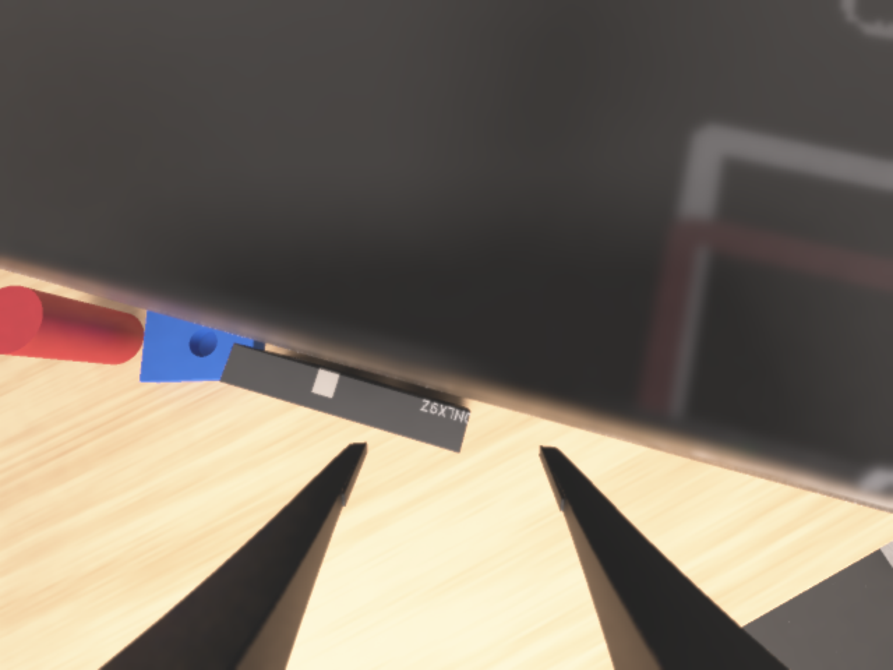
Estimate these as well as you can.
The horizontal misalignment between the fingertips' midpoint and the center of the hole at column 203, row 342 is 15.2 cm.
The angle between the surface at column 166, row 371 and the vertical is 90°.
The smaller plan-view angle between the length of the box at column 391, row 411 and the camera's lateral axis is 16°.
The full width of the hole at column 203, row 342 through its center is 1.6 cm.
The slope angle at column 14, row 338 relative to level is 0°.
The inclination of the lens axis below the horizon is 80°.
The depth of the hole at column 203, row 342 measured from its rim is 0.8 cm.
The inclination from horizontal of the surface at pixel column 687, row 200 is 0°.
